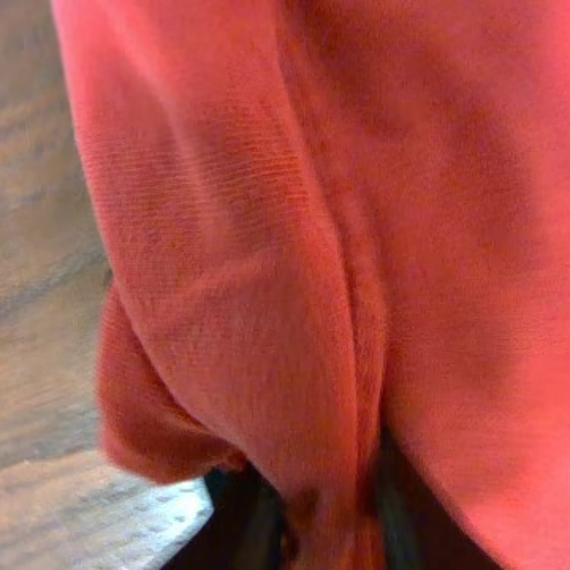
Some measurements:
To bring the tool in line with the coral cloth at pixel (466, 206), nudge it right.
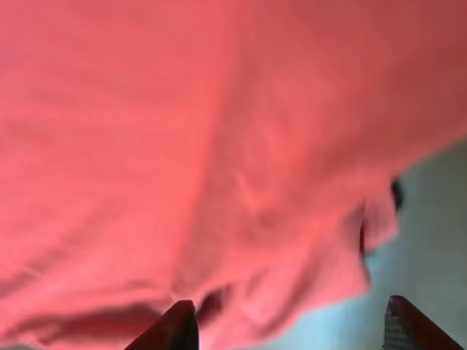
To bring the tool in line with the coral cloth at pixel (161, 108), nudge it left.
